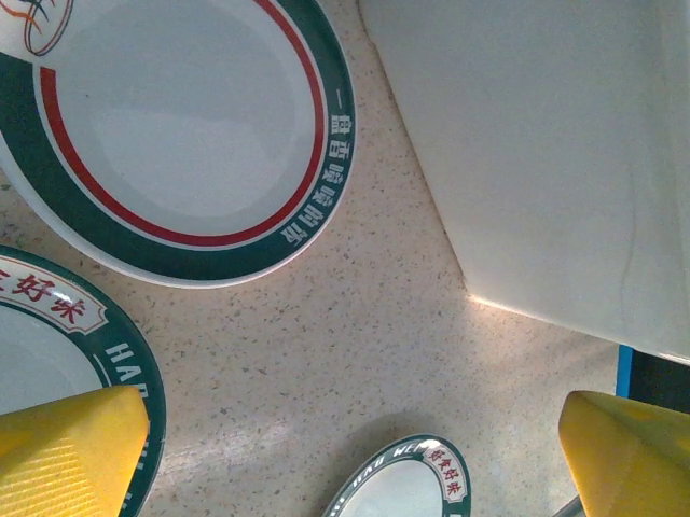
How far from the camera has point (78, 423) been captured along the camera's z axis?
0.073 meters

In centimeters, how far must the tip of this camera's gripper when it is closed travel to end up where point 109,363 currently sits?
15.4

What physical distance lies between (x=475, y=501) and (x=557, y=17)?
41.7cm

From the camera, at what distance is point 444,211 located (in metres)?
0.326

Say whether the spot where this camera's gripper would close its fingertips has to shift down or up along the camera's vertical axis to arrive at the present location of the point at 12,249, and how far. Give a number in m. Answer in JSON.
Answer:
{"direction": "up", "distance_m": 0.038}

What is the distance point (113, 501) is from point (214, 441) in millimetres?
173

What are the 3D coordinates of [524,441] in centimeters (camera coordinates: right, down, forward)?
(19.7, 20.1, 45.6)

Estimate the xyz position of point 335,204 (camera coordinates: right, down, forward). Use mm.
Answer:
(-5, -33, 254)

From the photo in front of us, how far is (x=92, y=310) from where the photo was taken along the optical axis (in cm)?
18.6

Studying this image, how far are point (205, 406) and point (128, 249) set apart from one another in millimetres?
101

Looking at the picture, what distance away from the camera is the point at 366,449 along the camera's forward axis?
0.316m

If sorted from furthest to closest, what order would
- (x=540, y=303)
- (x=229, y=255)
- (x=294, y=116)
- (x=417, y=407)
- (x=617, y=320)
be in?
(x=417, y=407)
(x=540, y=303)
(x=617, y=320)
(x=294, y=116)
(x=229, y=255)

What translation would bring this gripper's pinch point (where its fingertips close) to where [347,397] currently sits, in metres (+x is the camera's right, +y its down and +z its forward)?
(0.001, 0.066, 0.207)

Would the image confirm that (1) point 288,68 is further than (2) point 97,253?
Yes

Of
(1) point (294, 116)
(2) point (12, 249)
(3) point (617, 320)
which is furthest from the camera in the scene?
(3) point (617, 320)

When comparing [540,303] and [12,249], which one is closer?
[12,249]

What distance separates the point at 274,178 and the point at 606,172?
0.180 m

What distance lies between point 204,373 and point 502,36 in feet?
0.793

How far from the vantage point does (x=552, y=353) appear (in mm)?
474

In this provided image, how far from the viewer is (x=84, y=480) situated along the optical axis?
7.4cm

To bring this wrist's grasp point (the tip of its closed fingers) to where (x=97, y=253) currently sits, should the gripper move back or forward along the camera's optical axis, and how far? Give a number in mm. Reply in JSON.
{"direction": "forward", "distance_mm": 90}

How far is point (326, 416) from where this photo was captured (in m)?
0.290

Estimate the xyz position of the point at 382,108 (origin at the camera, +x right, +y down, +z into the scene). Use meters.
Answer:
(0.026, -0.105, 0.294)

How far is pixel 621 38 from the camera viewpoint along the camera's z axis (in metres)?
0.176

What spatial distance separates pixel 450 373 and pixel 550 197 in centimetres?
18.1

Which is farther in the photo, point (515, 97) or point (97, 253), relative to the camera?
point (515, 97)

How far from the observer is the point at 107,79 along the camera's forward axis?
191 mm
